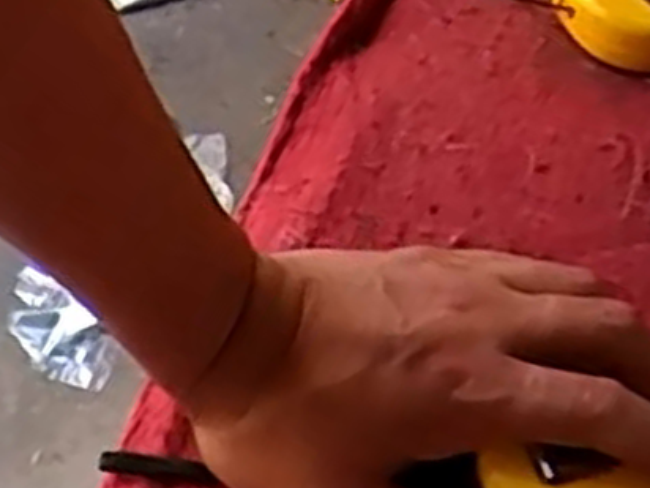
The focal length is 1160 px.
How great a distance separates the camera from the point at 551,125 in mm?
522

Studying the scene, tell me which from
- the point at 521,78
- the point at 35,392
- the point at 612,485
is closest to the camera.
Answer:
the point at 612,485

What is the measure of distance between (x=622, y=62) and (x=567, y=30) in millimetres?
33

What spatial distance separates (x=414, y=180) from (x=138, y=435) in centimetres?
16.3

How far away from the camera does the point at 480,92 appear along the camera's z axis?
53.6 centimetres

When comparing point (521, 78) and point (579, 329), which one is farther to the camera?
point (521, 78)

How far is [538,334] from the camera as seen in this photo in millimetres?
387

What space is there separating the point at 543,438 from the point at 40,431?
106.3 centimetres

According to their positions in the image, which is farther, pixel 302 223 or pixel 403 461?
pixel 302 223

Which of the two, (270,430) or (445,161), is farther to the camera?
(445,161)

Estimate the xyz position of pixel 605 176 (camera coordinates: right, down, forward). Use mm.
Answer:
(122, -30, 506)

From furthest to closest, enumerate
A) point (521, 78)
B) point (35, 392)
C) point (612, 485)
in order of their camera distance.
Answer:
point (35, 392), point (521, 78), point (612, 485)

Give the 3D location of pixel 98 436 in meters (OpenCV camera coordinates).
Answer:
(-0.262, 0.222, 1.345)

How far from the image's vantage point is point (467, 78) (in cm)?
54.4

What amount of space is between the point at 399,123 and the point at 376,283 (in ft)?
0.45

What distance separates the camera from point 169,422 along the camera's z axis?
0.42 m

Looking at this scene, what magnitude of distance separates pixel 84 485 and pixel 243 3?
827mm

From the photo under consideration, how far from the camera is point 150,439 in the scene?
16.48 inches

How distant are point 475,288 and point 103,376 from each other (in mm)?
1058

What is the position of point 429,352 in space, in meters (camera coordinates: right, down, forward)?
(0.034, 0.036, 0.380)

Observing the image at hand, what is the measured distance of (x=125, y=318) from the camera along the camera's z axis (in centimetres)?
37.3

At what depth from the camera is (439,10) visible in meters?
0.57

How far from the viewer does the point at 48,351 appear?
1.42 metres
